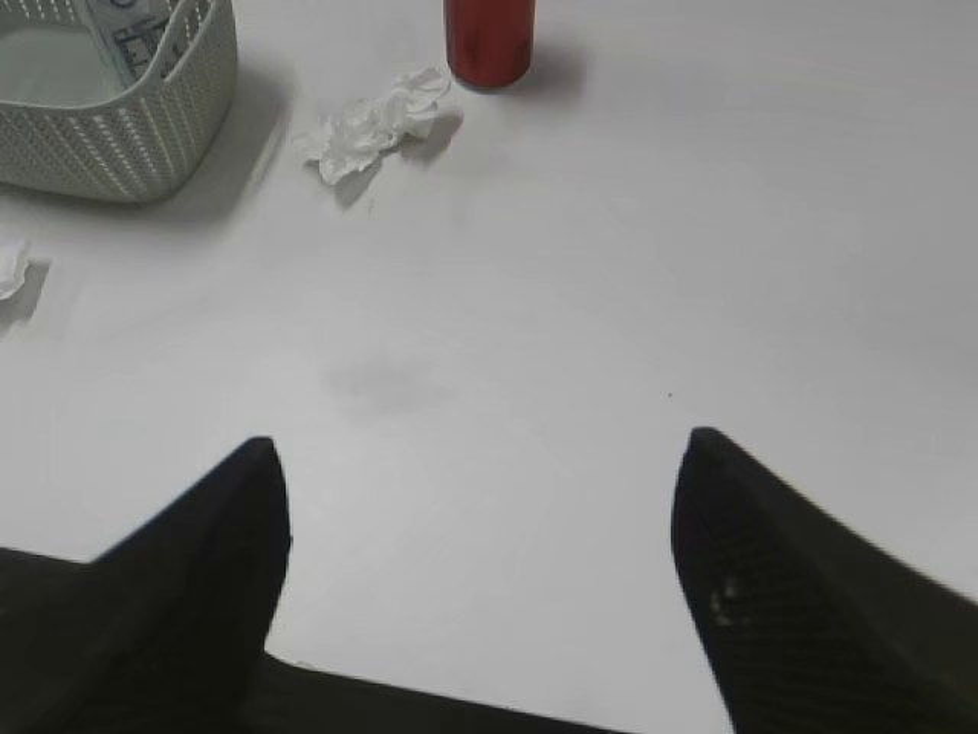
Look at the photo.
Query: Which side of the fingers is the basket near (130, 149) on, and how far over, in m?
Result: 0.173 m to the left
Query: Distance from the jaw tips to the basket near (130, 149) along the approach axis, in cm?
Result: 29.1 cm
